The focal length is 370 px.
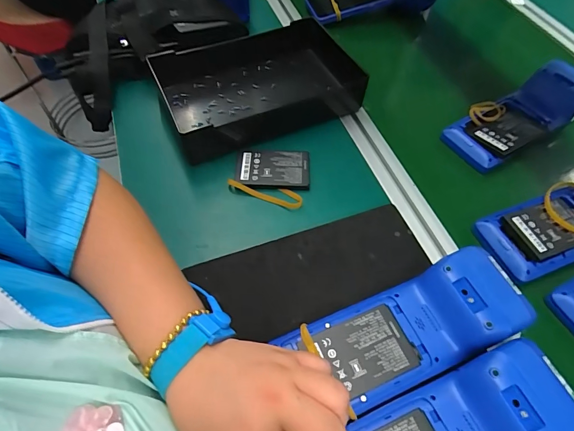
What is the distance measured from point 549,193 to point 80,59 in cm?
62.2

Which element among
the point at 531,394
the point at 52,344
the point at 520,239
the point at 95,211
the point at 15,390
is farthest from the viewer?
the point at 520,239

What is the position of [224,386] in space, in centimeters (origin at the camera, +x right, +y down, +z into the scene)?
(-4.1, 11.4, 25.0)

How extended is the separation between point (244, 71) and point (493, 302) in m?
0.446

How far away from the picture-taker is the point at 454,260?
0.337 m

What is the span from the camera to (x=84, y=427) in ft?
0.751

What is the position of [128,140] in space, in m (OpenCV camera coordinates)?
(-0.213, -0.101, 0.502)

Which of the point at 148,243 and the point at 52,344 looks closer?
the point at 52,344

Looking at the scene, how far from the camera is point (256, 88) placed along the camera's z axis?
0.535 metres

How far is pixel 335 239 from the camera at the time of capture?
40.0 cm

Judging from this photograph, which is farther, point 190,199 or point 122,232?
point 190,199

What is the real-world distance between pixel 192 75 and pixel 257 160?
17.2 cm

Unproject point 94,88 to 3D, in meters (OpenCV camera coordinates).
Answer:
(-0.266, -0.175, 0.515)

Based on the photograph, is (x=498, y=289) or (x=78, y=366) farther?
(x=498, y=289)

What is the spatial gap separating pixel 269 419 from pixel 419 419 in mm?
131

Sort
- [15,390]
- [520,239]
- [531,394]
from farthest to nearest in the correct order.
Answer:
[520,239], [531,394], [15,390]

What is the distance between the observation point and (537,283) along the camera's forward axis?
407mm

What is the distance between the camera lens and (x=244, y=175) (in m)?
0.453

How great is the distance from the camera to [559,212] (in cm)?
42.2

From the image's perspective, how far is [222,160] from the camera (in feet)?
1.538

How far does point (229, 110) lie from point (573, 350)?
47.9cm

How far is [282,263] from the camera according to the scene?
0.390 metres

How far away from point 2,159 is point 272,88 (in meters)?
0.349
